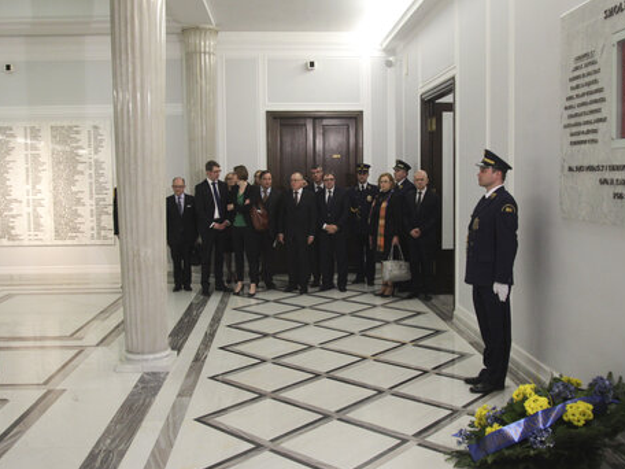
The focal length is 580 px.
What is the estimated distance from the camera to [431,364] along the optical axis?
4.52 metres

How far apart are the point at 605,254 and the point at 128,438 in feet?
9.33

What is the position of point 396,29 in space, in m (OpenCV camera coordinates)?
(1.10, -2.67, 7.44)

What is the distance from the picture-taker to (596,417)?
9.31 ft

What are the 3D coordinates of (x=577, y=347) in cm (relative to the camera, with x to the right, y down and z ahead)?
(159, 68, 350)

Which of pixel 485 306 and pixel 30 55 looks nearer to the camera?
pixel 485 306

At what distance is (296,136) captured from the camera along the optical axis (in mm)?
8886

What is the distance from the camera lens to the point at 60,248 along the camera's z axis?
8572mm

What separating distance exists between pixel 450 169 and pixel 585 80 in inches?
187

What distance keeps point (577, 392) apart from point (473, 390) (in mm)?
974

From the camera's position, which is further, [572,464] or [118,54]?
[118,54]

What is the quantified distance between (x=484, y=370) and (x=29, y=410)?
3.00 meters

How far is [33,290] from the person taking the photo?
795 centimetres

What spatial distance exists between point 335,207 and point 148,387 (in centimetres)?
394

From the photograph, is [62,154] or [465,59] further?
[62,154]

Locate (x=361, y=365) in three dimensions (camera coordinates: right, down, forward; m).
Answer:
(0.38, 1.01, 4.50)

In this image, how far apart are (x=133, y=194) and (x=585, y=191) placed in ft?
10.1

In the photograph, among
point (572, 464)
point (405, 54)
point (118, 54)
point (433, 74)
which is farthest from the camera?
point (405, 54)

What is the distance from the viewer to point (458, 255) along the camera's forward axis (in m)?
5.78

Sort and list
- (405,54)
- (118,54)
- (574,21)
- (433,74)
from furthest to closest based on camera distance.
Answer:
(405,54) > (433,74) > (118,54) > (574,21)

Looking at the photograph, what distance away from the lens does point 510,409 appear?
120 inches

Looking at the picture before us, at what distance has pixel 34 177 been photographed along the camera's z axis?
334 inches

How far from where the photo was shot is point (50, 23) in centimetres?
749
